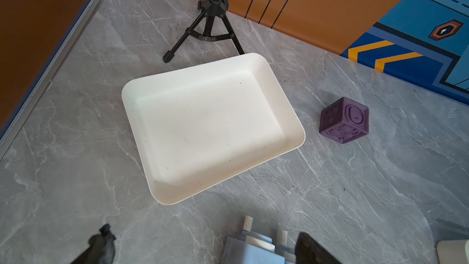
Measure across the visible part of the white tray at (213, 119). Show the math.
True span ≈ 19.2 cm
Opposite edges: (185, 68), (234, 175)
Apparent span = √((234 - 185)² + (175 - 68)²) = 118 px
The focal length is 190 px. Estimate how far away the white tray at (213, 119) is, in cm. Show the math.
Depth = focal length × true span / apparent span = 190 × 19.2 / 118 = 30.9 cm
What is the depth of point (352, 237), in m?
0.325
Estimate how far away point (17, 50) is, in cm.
30.8
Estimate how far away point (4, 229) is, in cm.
23.5
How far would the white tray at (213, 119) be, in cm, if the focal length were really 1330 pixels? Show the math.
Depth = focal length × true span / apparent span = 1330 × 19.2 / 118 = 216.4 cm
